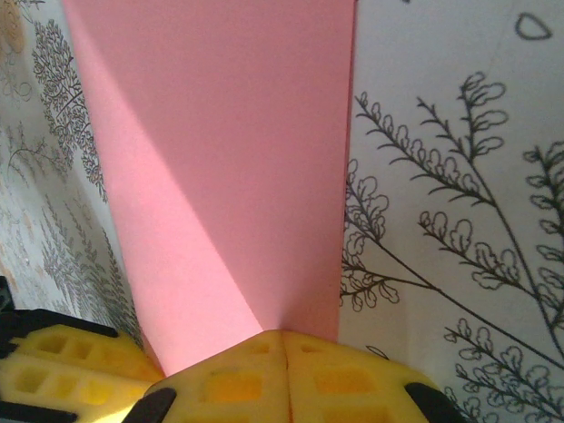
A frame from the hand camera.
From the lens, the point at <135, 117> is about 4 in away.
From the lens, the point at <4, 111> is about 8 in away.
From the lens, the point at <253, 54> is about 3 in away.
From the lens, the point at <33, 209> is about 9 in away.
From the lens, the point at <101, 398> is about 5 in away.
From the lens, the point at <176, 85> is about 3 in away.
